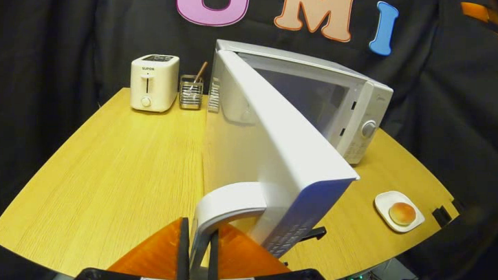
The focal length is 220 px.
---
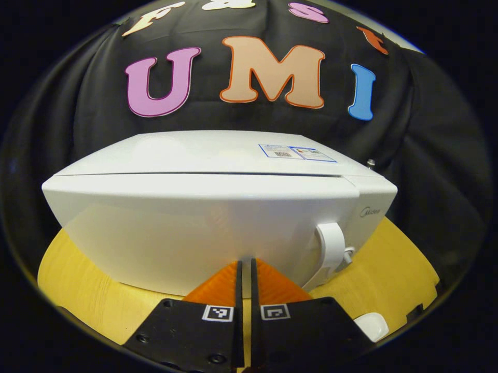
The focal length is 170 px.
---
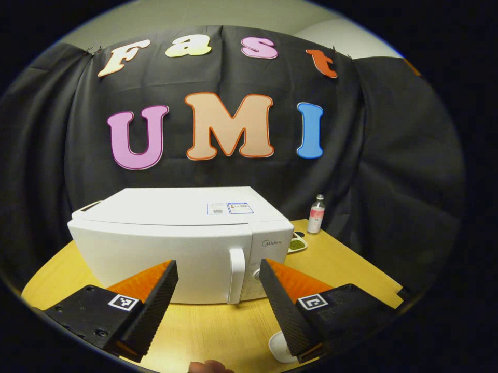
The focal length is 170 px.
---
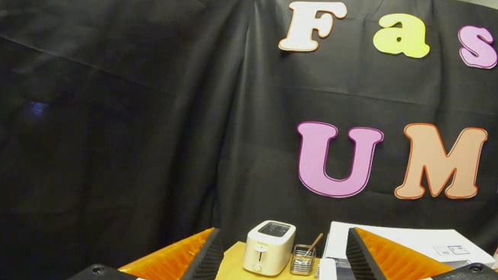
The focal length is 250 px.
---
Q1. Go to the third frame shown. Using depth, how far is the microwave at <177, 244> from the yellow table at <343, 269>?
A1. 511 mm

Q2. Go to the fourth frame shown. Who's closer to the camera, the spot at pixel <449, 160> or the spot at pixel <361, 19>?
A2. The spot at pixel <449, 160>

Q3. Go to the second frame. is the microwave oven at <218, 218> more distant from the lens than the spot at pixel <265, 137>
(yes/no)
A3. No

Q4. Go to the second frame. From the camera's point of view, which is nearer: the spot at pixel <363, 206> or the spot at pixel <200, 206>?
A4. The spot at pixel <200, 206>

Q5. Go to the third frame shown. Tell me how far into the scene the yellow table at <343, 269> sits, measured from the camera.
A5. 410 mm

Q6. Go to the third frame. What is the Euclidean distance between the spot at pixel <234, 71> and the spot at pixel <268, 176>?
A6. 540 mm

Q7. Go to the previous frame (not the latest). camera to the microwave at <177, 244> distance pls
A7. 206 mm

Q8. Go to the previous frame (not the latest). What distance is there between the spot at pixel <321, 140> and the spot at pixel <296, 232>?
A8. 482 mm

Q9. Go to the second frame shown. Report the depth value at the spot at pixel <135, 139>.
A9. 242 mm

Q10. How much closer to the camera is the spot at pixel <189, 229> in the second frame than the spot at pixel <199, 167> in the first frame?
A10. 321 mm

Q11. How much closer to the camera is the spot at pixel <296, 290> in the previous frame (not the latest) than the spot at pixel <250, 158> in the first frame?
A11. 69 mm

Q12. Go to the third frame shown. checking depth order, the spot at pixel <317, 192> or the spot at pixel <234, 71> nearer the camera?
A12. The spot at pixel <234, 71>

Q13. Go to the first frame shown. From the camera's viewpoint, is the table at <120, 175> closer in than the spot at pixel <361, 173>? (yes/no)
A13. Yes

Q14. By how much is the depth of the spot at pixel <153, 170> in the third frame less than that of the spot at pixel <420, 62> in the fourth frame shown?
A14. 127 mm

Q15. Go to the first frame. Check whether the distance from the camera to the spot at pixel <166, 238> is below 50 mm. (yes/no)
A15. No

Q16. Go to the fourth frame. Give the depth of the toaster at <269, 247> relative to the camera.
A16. 635 mm

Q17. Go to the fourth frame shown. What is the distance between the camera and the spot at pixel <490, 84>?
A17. 547 mm

